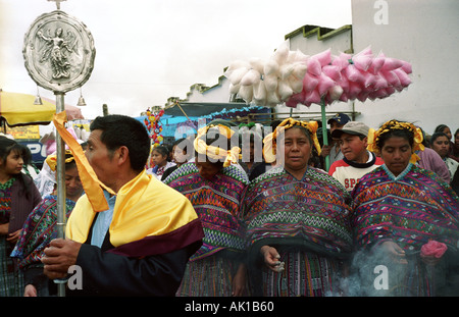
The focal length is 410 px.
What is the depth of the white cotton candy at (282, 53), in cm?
348.0
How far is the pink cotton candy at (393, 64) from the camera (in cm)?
400.4
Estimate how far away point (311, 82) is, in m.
3.74
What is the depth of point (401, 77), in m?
4.12
